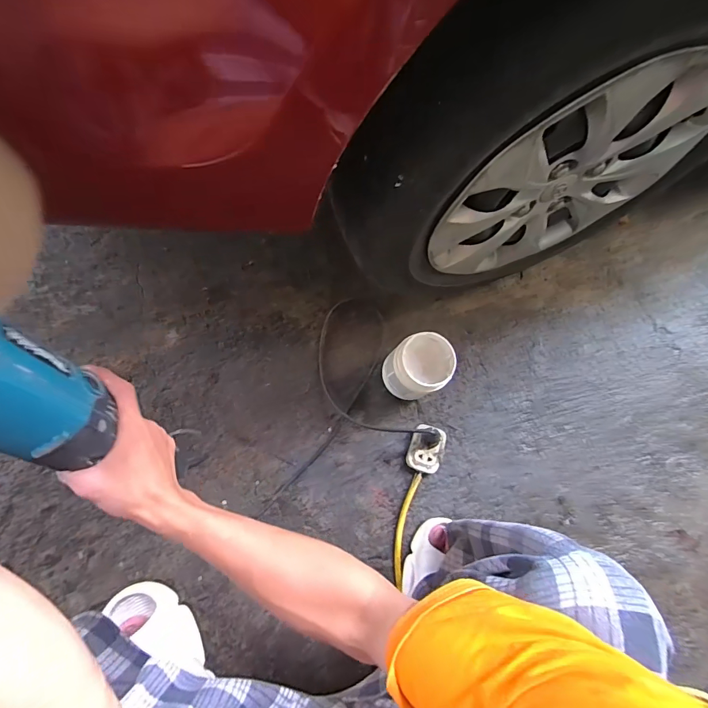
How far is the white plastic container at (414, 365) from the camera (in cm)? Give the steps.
Endpoints: (381, 366), (456, 366)
Physical span ≈ 13.2 cm
Apparent span = 456 - 381 = 75 px
Focal length ≈ 400 px
Depth = focal length · physical span / apparent span = 400 · 13.2 / 75 = 70.4 cm
